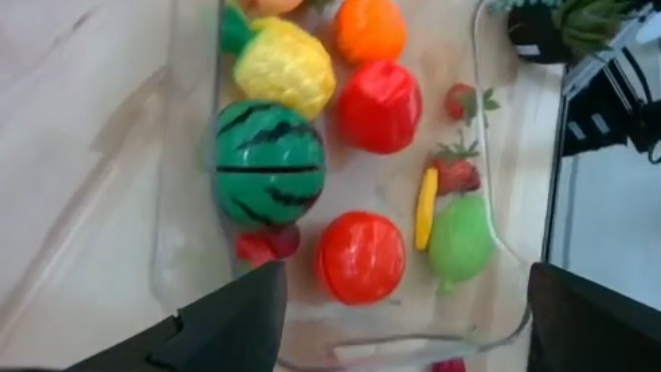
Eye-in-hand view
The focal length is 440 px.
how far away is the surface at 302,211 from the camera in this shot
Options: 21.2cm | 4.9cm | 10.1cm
21.2cm
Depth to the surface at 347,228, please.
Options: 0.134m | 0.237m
0.237m
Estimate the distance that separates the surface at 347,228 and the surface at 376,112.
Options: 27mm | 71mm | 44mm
71mm
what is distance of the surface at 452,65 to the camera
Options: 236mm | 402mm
402mm
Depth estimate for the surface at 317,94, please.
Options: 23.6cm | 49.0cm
23.6cm
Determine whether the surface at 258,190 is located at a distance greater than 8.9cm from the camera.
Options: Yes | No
Yes
